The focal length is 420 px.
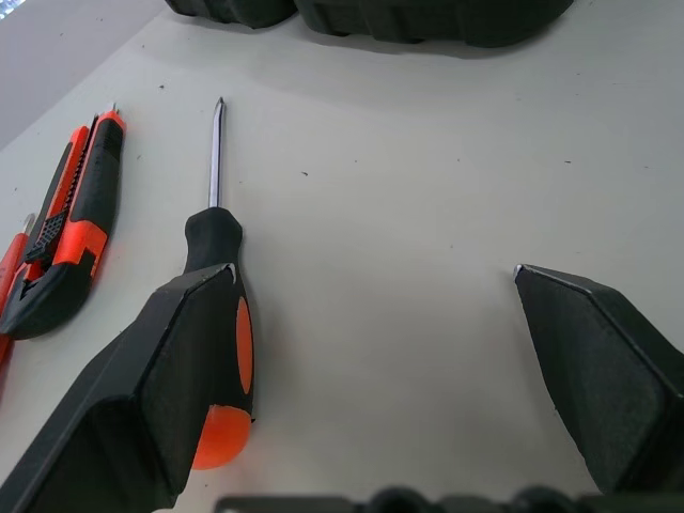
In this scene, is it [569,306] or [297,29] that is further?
[297,29]

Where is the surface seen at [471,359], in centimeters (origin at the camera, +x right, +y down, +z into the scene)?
(3.0, 2.3, 9.7)

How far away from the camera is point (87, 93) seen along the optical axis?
26.1 centimetres

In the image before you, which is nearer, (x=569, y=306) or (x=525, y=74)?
(x=569, y=306)

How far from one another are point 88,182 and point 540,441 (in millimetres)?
192

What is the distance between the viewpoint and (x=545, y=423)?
8.5cm

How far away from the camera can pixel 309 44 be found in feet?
0.625

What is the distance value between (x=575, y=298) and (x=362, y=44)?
0.142 m

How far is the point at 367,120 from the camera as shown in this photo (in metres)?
0.149

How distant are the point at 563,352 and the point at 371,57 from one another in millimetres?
135

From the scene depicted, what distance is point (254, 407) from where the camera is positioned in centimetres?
10.8

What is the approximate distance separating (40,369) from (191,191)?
0.083 meters

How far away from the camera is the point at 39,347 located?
0.503 ft

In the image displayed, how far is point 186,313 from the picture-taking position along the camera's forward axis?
2.88 inches

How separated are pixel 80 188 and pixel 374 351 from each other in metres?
0.152

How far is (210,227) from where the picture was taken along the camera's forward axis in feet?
0.441

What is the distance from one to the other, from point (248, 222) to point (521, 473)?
10.7 centimetres

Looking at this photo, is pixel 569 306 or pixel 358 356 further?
pixel 358 356

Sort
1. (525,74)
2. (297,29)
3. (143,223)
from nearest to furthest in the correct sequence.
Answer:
(525,74) < (143,223) < (297,29)

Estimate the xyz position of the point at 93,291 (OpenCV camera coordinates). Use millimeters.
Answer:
(-95, 12, 160)

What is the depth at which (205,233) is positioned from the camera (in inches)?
5.25

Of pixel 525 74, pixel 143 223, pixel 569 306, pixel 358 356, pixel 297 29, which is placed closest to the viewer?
pixel 569 306

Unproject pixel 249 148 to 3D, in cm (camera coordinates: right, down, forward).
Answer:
(-3.6, -4.4, 16.7)
